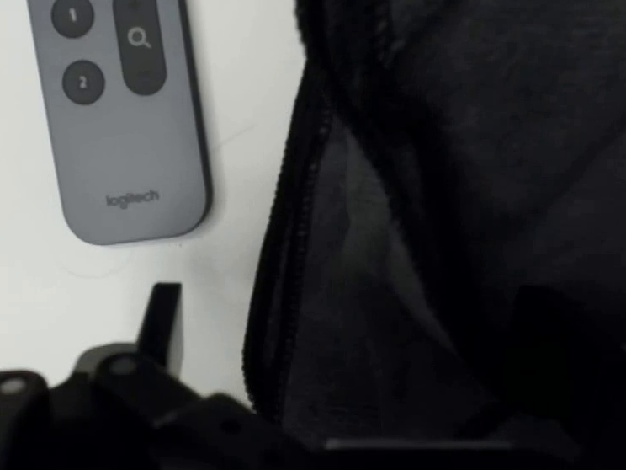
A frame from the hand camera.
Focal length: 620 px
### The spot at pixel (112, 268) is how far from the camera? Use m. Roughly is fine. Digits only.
0.20

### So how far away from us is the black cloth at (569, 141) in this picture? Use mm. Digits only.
169

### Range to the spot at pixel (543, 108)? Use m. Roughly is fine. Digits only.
0.17

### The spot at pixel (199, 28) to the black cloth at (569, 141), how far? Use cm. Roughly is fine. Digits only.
11

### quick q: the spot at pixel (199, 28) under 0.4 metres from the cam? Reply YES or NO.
YES.

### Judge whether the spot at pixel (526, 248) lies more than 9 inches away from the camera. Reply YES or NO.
NO.

